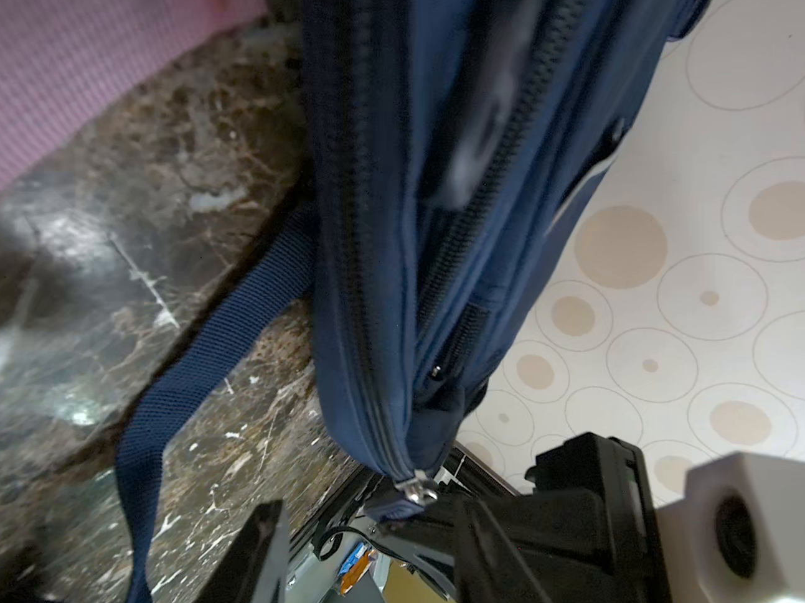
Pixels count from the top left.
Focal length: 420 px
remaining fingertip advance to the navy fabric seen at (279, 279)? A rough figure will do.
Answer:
Roughly 5 cm.
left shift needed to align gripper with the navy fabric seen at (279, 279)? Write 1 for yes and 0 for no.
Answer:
1
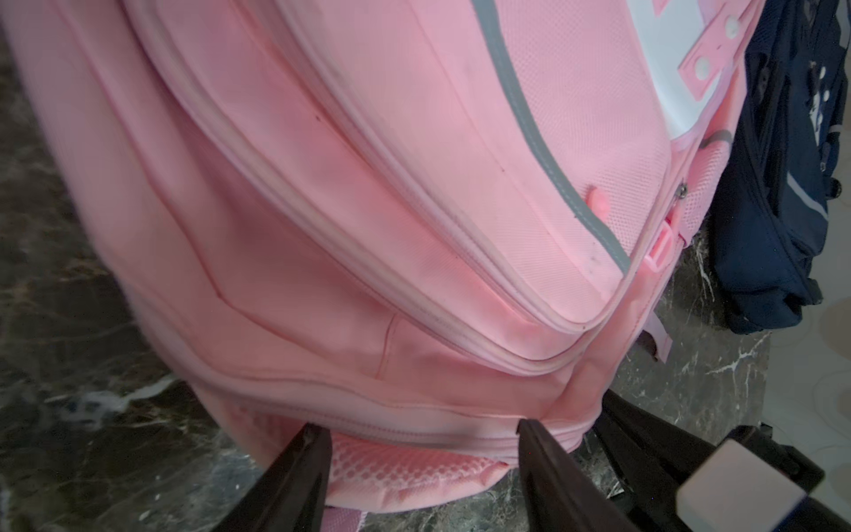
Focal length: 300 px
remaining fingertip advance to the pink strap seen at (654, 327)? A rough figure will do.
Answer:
Roughly 17 cm.
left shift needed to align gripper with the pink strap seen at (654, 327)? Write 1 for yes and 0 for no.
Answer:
0
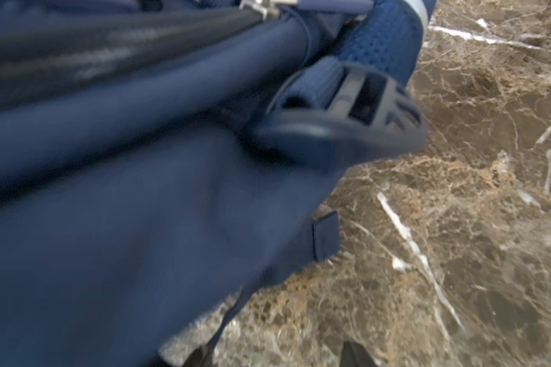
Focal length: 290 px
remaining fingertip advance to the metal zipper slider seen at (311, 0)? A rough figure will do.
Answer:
Roughly 4 cm.
